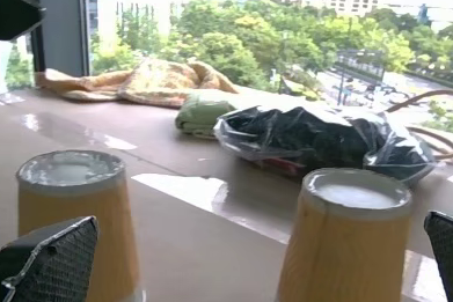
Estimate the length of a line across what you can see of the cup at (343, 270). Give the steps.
Real size ≈ 5.6 cm
Edges: (284, 263), (400, 277)
Size in the image = √((400 - 284)² + (277 - 263)²) = 117 px
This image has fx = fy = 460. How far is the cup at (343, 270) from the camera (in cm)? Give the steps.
Distance from the camera = focal length × real size / size in the image = 460 × 5.6 / 117 = 22.0 cm
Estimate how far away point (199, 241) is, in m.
0.334
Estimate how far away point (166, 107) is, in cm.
68.4
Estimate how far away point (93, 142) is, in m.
0.519
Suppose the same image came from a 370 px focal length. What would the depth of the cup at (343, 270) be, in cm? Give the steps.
Distance from the camera = focal length × real size / size in the image = 370 × 5.6 / 117 = 17.7 cm
